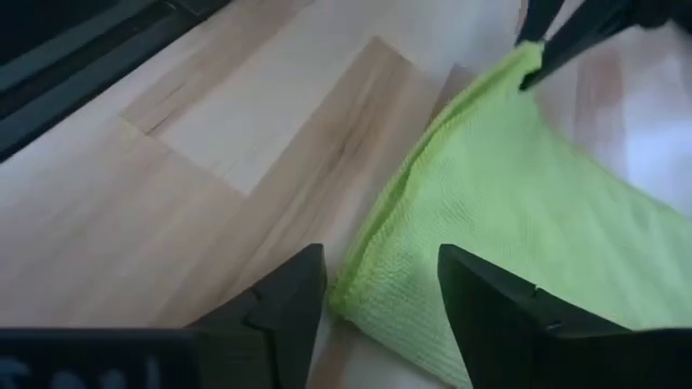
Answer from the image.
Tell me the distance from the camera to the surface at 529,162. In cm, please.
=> roughly 16.4 centimeters
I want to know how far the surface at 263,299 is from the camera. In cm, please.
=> roughly 6.8 centimeters
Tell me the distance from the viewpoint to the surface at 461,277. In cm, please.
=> roughly 9.1 centimeters
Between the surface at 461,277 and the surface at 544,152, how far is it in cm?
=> roughly 11.4 centimeters
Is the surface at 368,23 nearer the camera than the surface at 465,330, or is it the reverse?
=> the surface at 465,330
